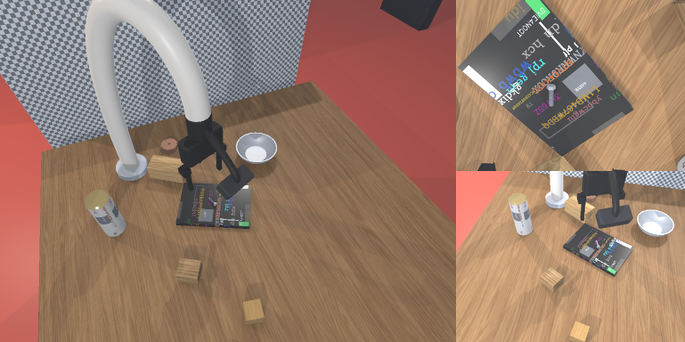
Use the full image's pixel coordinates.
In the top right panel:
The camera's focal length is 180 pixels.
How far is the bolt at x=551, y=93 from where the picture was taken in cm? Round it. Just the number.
22
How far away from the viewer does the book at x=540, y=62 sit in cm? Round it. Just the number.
21
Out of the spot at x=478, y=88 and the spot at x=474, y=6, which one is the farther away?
spot at x=478, y=88
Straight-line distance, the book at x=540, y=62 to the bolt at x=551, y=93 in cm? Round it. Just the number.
4
